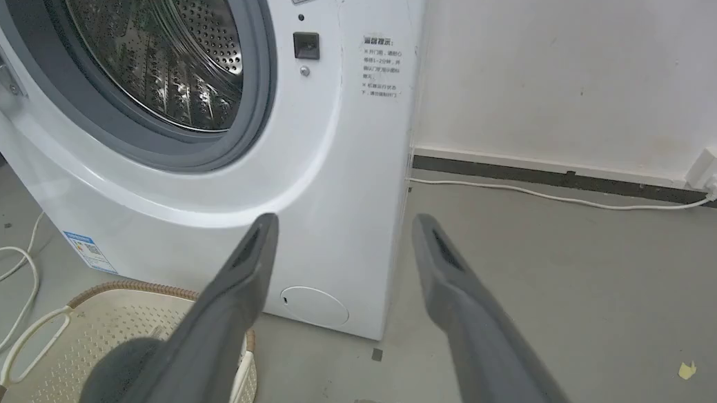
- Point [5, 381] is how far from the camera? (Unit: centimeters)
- Around 36 cm
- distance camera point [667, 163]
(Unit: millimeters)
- Around 802 mm
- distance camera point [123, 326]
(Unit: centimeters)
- Around 48 cm
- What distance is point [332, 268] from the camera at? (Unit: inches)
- Around 18 in
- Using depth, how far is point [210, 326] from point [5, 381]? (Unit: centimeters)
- Around 53 cm
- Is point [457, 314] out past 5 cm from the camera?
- Yes
